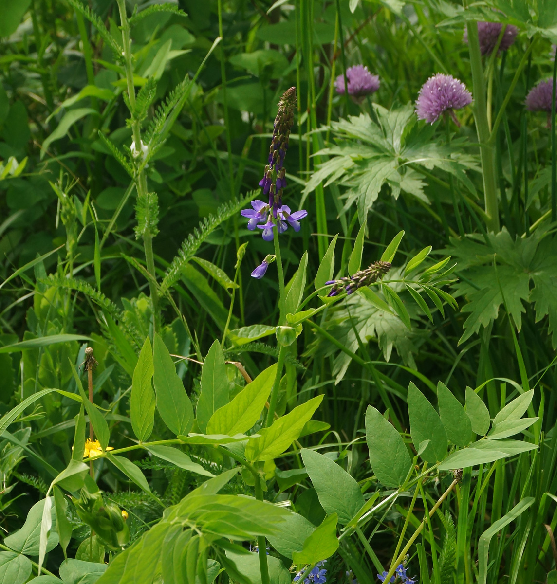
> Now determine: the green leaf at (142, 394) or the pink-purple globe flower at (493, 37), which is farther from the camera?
pink-purple globe flower
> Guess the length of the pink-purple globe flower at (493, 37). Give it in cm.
3.8
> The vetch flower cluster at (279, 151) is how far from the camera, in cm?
40.7
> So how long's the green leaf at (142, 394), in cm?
4.1
